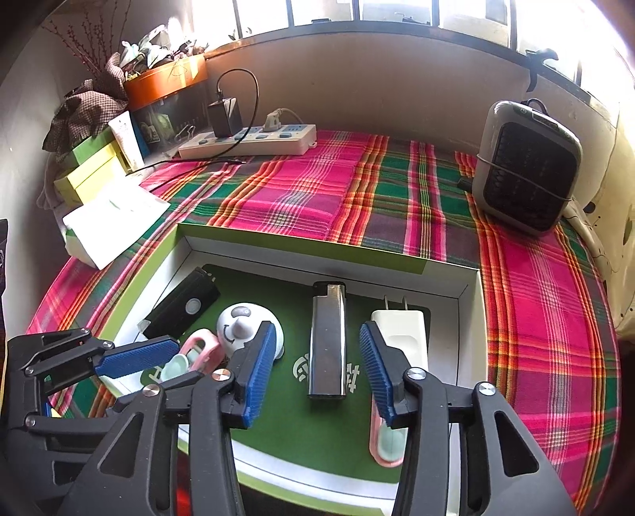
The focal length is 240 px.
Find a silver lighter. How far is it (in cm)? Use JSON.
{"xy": [327, 353], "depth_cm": 13.5}
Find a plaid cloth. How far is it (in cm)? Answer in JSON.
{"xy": [380, 192], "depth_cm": 25.2}
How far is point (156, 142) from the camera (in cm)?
44.7
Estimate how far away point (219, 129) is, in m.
0.349
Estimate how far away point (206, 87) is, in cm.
45.8
